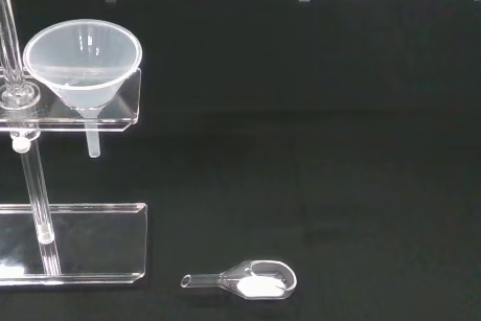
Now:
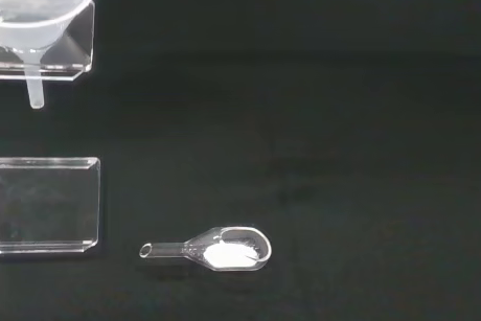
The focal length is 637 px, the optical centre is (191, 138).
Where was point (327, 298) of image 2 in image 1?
out of view
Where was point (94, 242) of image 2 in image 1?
[142, 274]
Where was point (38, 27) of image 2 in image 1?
[95, 89]
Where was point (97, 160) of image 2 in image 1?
[145, 205]
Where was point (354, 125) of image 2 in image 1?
[376, 174]
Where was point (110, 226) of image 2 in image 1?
[156, 260]
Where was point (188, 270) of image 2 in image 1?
[223, 299]
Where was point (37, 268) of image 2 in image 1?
[93, 295]
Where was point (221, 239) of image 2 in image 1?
[251, 271]
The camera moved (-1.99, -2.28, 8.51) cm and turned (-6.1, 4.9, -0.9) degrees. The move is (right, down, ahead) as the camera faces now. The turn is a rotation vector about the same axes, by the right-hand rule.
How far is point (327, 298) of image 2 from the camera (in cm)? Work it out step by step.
Same point in image 1: out of view, so can't triangulate
Depth by eye ≈ 51.2 cm
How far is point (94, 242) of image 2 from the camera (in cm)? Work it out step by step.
Same point in image 1: (142, 274)
Lens distortion: small
Corrected for the turn = (142, 274) rotated by (6.1, -4.9, 0.9) degrees = (86, 204)
Shift in y = 204 − 242 = -38 px
Pixels from centre = 204 − 138 = 66 px
Depth = (focal length × move down − pixels from centre × move ahead) / shift = (637 × (-2.28) − 66 × 8.51) / (-38) = (-1452.36 − 561.66) / (-38) = -2014.02 / (-38) = 53.0 cm
